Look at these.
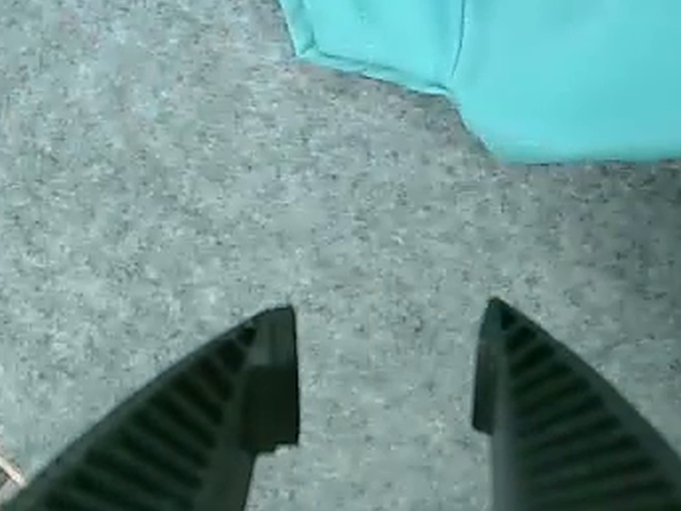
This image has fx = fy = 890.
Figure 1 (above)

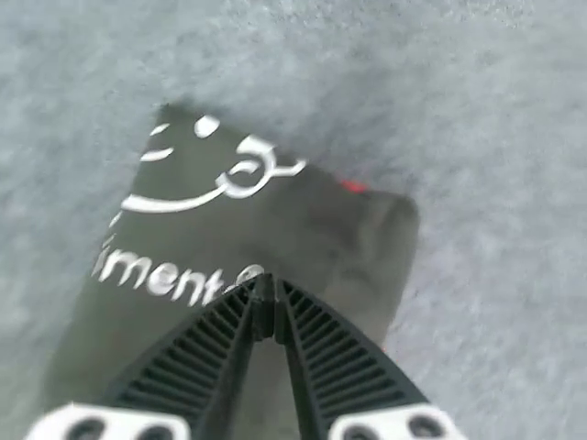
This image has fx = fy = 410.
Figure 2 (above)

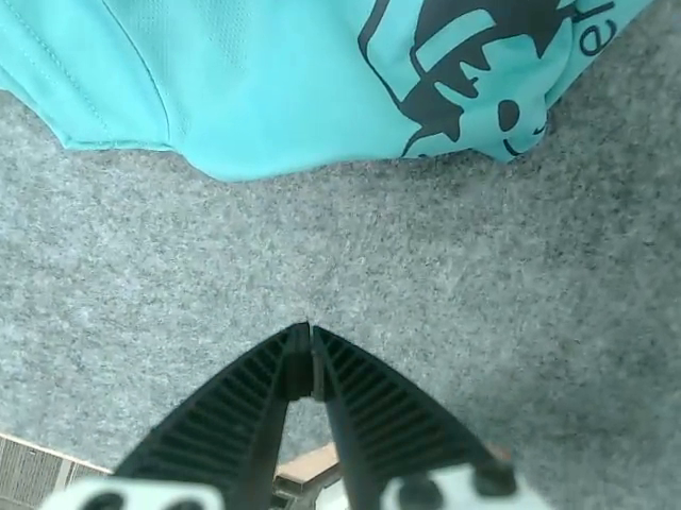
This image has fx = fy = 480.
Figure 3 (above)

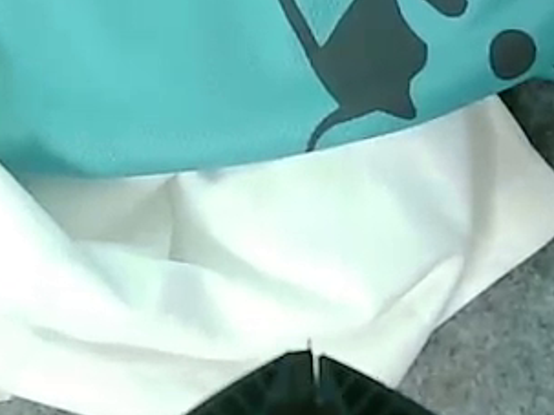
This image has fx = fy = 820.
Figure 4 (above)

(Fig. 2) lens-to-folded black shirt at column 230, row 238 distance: 8 inches
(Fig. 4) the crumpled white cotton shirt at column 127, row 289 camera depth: 7 inches
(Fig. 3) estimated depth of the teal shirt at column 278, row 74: 6 inches
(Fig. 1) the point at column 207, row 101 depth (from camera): 11 inches
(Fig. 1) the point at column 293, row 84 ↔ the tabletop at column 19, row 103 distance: 4 inches
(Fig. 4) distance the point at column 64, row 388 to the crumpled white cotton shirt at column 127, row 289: 1 inch
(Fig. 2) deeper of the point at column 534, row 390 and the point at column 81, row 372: the point at column 534, row 390
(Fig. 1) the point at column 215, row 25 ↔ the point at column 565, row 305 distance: 5 inches
